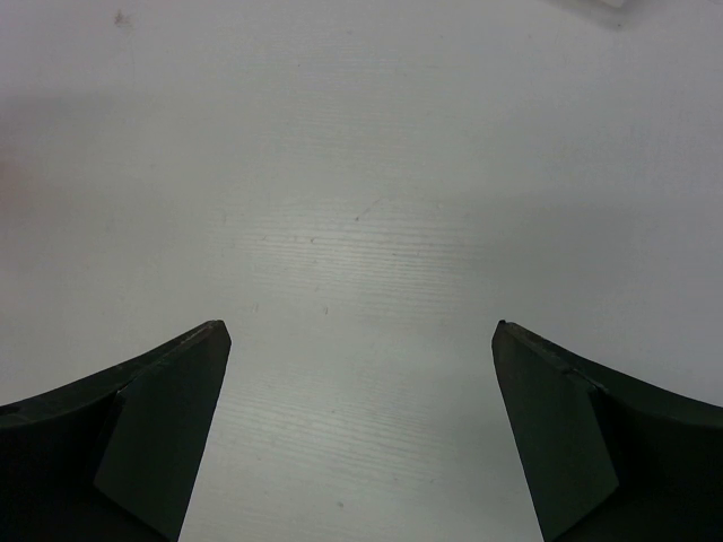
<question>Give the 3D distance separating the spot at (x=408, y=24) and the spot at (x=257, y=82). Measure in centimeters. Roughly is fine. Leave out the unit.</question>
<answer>12</answer>
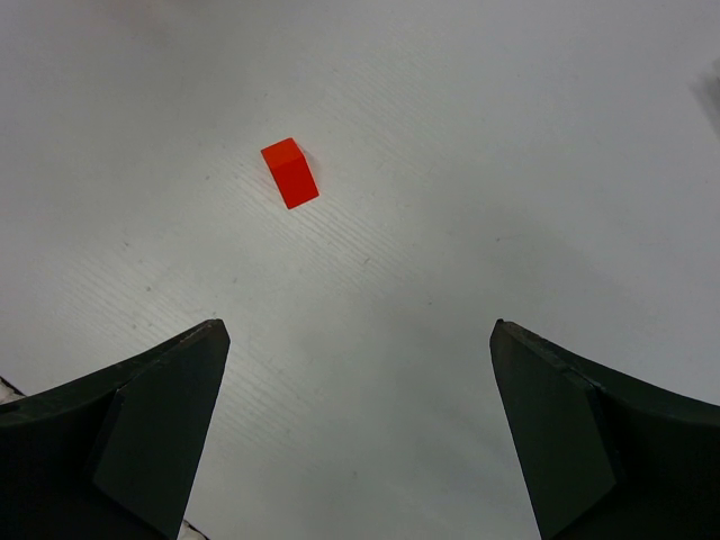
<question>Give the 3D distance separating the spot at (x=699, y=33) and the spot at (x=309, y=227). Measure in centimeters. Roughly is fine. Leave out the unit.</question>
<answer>34</answer>
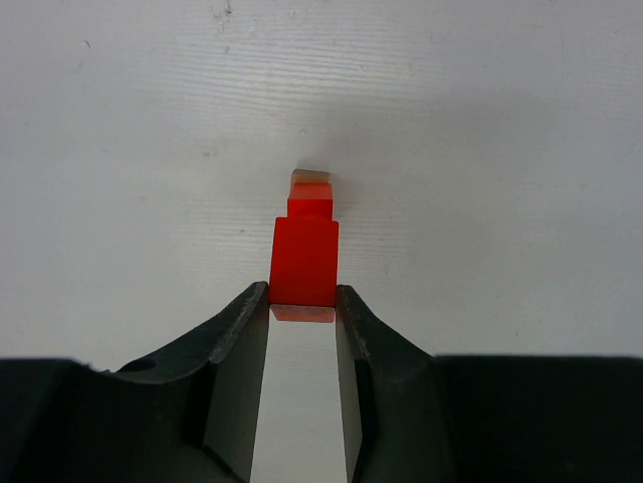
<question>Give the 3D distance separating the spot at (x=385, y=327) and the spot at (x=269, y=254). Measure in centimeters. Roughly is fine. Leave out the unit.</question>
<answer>21</answer>
